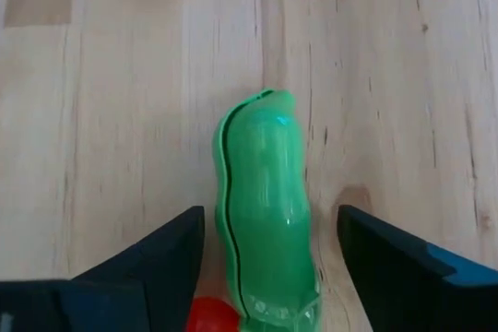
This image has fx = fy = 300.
[request] I need the image direction: is the red cherry up or down from the bright green elongated plastic vegetable in this shot?
[reply] down
[request] Does the hand show up to the left of the red cherry in the frame?
[reply] No.
